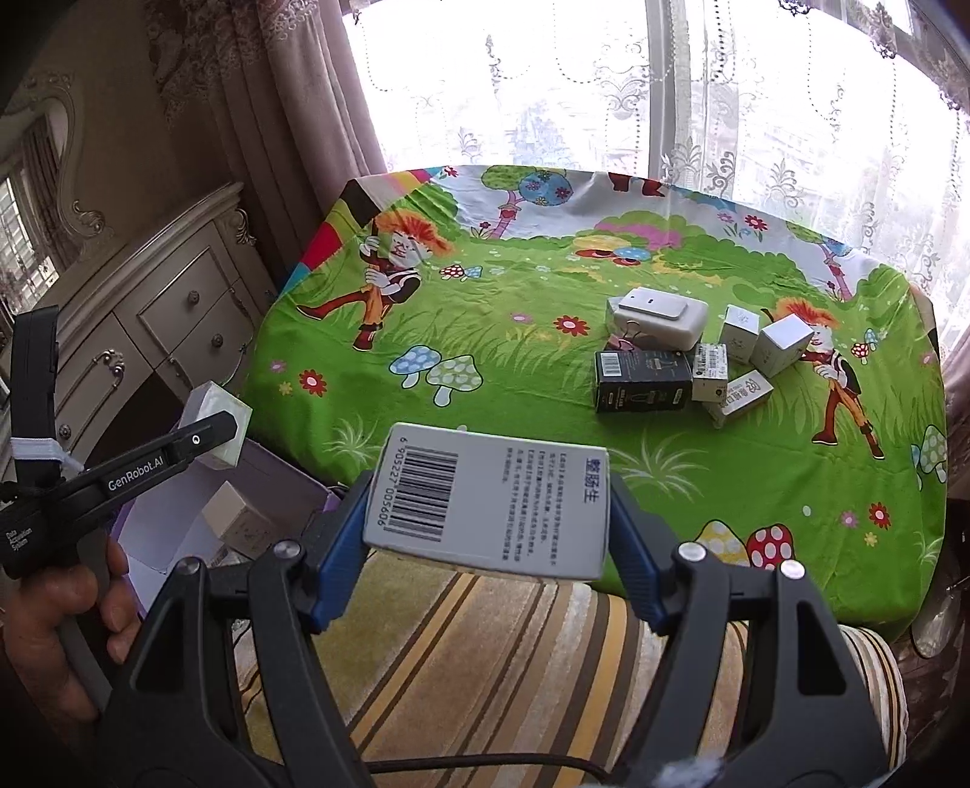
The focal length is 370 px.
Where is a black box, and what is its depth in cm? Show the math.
Position in the image: (631, 379)
Endpoints: (642, 349), (643, 410)
Size in the image = √((643 − 642)² + (410 − 349)²) = 61 px
Physical size ≈ 5.2 cm
Depth = focal length × physical size ÷ size in the image = 370 × 5.2 ÷ 61 = 31.5 cm
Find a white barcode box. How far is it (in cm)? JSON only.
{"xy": [453, 496], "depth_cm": 9.7}
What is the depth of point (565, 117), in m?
0.585
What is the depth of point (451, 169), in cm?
65.7
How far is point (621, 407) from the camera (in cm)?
30.8
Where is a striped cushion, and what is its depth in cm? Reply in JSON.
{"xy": [486, 663], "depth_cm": 13.7}
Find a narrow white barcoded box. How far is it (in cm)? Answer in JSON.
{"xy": [739, 332], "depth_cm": 31.6}
